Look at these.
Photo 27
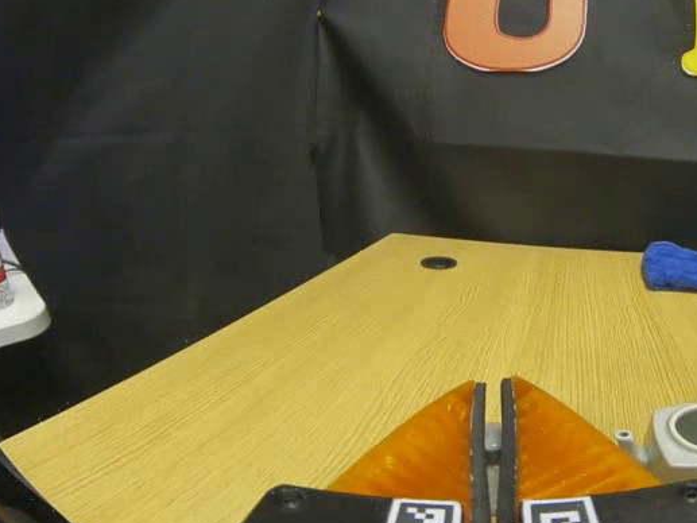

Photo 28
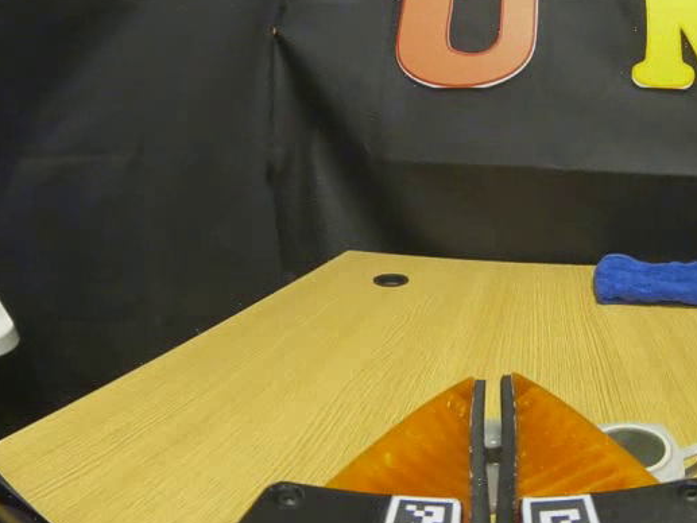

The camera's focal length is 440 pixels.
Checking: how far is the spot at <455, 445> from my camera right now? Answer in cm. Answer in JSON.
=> {"result_cm": 10.8}
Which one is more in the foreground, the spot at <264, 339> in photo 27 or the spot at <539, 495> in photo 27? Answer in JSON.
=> {"result": "spot at <539, 495> in photo 27"}
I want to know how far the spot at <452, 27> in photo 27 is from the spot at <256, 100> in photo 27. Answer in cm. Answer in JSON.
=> {"result_cm": 41.9}
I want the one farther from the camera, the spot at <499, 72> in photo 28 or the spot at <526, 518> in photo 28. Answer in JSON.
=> {"result": "spot at <499, 72> in photo 28"}
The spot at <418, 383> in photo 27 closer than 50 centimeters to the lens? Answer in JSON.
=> {"result": true}
